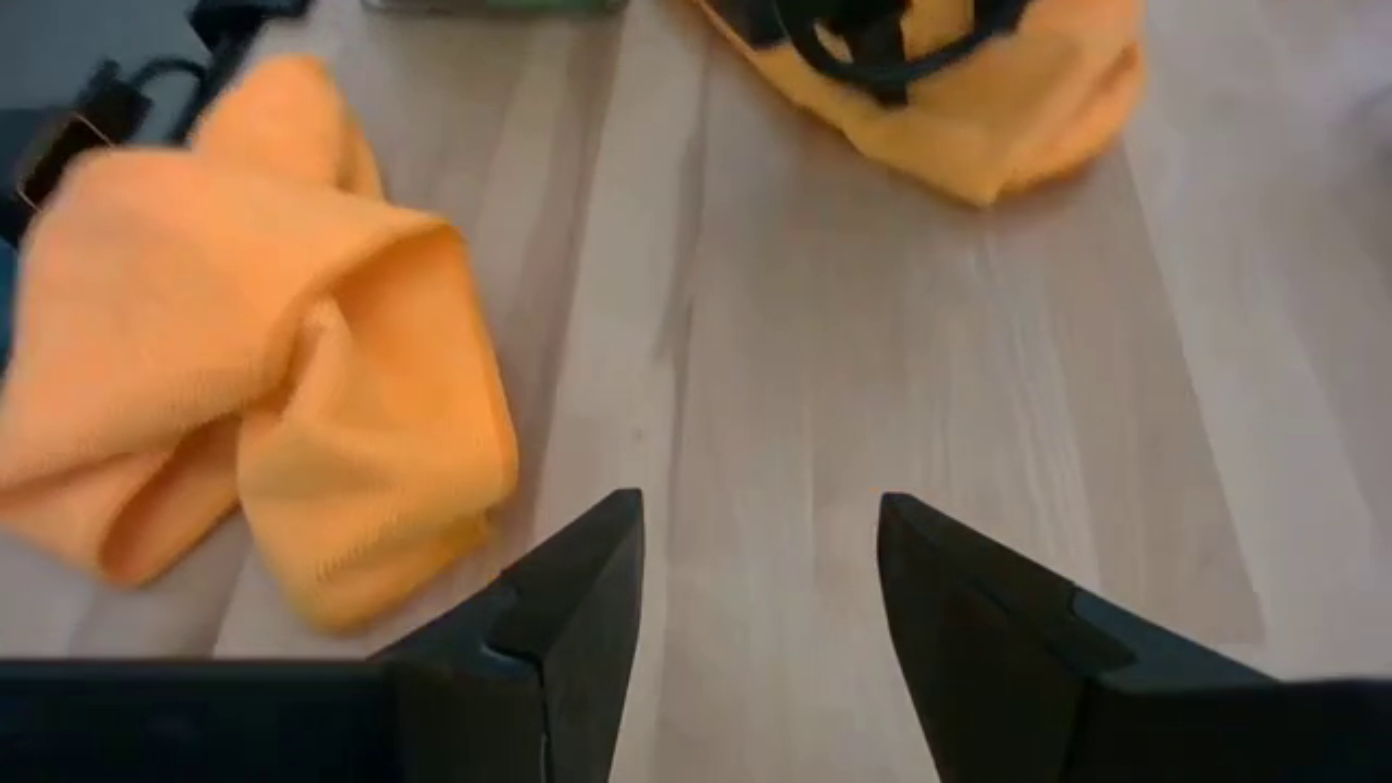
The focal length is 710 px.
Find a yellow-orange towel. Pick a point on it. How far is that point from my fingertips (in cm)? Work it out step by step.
Where the fingertips would meet: at (767, 515), depth ≈ 10.9 cm
Yellow-orange towel: at (253, 362), depth ≈ 20.7 cm
Forward = object depth - fingertip depth = 20.7 - 10.9 = 9.8 cm
Right of the fingertips ≈ -14.3 cm
Down from the fingertips ≈ -2.8 cm
Total distance = √(forward² + right² + down²) = √(9.8² + (-14.3)² + (-2.8)²) = 17.6 cm
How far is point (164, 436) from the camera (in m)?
0.218
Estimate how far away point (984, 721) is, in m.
0.075
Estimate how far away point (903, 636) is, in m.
0.094
